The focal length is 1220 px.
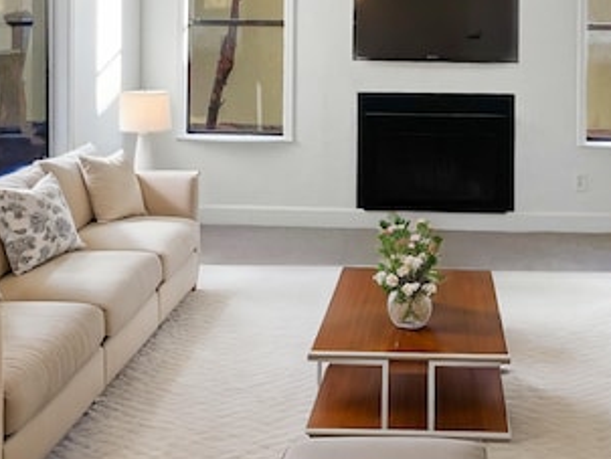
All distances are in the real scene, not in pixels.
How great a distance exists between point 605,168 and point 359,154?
1915 mm

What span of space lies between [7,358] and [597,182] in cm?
621

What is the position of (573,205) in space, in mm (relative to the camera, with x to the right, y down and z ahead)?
(2074, -187, 9343)

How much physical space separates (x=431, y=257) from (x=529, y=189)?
4.68 m

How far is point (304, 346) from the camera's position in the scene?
588 cm

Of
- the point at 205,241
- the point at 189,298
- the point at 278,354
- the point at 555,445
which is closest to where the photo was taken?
the point at 555,445

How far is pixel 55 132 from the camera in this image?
8.14 metres

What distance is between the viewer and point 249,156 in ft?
31.8

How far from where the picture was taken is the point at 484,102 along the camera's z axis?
9319 mm

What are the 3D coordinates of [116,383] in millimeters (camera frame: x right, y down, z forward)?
(-797, 651, 5297)

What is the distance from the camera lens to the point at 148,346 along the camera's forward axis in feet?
19.3

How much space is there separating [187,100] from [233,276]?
256 cm

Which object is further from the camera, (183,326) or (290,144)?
(290,144)

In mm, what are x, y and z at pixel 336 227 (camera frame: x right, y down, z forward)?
(248, -16, 9588)

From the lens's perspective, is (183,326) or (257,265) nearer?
(183,326)

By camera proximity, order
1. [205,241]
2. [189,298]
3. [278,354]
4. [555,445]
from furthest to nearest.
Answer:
1. [205,241]
2. [189,298]
3. [278,354]
4. [555,445]

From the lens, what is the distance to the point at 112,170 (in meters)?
6.89

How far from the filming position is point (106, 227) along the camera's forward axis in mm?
6609

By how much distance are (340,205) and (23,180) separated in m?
3.97

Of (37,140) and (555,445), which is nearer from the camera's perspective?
(555,445)

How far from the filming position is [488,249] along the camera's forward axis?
8595mm

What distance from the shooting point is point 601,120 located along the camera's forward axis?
30.6 ft

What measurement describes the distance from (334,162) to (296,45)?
957mm
